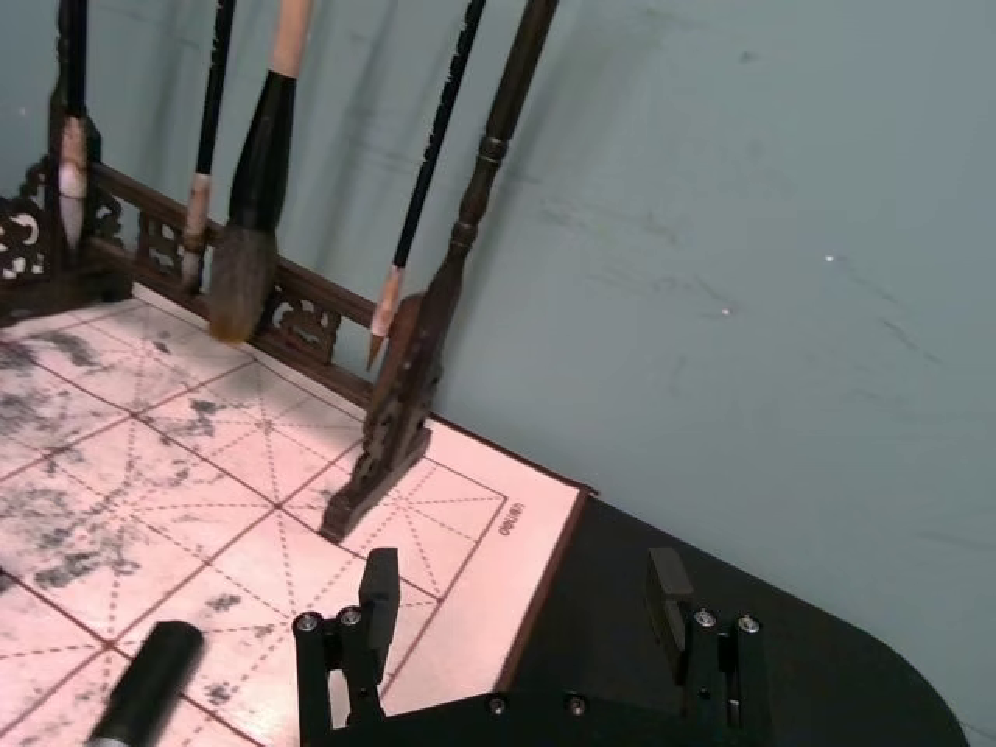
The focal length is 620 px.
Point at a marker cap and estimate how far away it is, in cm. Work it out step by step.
Pixel: (150, 688)
Edges: (122, 677), (177, 706)
Apparent size = √((177 - 122)² + (706 - 677)²) = 62 px
True size ≈ 2.1 cm
Distance = focal length · true size / apparent size = 620 · 2.1 / 62 = 21.0 cm
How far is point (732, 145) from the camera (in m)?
0.342
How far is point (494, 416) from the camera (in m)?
0.448
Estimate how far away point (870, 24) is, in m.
0.306
